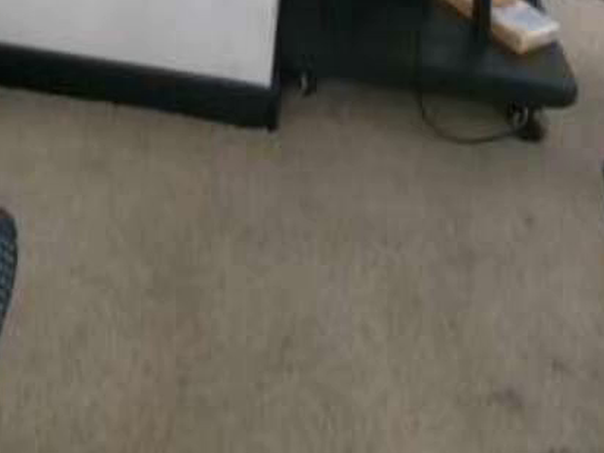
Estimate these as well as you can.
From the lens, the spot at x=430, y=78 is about 96.3 cm away.
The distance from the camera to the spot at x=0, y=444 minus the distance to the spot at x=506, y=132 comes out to -42.8 cm.
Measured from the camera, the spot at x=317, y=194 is 86.4 cm away.
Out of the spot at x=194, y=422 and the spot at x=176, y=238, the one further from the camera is the spot at x=176, y=238.
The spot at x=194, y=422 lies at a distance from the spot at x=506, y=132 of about 58.4 cm.
